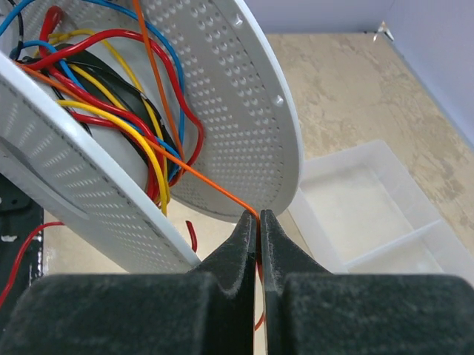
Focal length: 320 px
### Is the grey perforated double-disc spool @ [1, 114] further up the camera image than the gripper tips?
yes

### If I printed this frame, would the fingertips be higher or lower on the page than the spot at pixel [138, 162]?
lower

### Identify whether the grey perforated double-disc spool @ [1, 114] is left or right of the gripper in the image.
left

